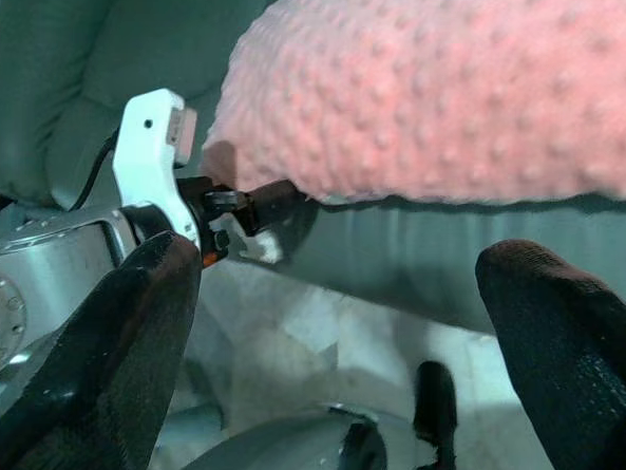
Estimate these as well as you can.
1. Estimate how far from the lens the pillow at pixel (465, 93) is. [mm]
About 183 millimeters
2. Is the gap between the camera and the spot at pixel (470, 74) smaller than 83 millimeters? (Y/N)
N
